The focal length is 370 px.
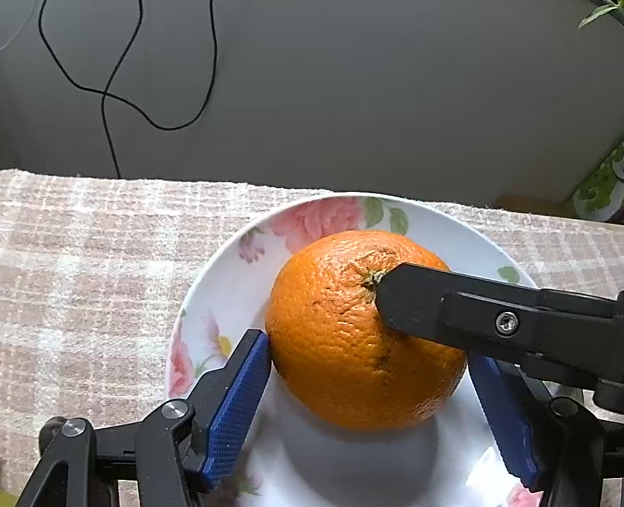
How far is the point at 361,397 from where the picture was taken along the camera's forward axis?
0.104 meters

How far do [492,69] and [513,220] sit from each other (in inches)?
12.97

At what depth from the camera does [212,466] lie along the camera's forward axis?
69 mm

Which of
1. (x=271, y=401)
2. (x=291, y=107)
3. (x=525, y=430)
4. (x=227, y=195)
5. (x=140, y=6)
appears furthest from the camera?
(x=291, y=107)

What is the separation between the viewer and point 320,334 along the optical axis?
4.23 inches

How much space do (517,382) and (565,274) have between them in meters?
0.210

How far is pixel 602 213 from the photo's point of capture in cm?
65.8

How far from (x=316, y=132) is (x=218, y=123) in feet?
0.473

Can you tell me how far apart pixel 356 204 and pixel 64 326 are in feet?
0.492

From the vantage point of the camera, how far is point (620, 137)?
584mm

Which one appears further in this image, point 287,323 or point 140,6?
point 140,6

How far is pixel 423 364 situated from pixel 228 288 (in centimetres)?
7.6

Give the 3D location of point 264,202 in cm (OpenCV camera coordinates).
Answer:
(-2.7, -2.8, 20.7)

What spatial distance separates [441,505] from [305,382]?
0.276ft

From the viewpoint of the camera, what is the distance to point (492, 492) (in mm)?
121

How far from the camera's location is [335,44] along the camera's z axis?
0.410 meters

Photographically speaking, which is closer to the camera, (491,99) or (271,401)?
(271,401)

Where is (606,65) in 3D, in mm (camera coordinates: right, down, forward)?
(496, -329, 430)

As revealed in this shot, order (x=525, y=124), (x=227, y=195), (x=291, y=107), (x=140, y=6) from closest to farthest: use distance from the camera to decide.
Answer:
(x=227, y=195) → (x=140, y=6) → (x=291, y=107) → (x=525, y=124)

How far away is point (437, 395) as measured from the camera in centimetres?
10.9

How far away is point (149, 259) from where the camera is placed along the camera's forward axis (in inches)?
6.67

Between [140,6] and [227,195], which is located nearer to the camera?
[227,195]

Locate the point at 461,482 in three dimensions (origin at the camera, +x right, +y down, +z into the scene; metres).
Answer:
(0.061, 0.101, 0.130)
